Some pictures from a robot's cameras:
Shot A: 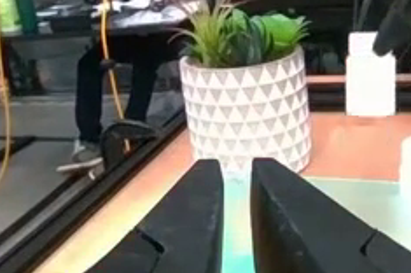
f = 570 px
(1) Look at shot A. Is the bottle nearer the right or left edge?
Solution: right
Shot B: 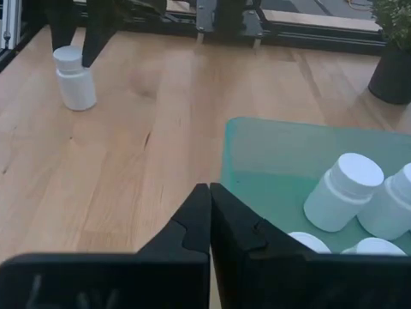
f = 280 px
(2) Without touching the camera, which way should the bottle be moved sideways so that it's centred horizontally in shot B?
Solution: left
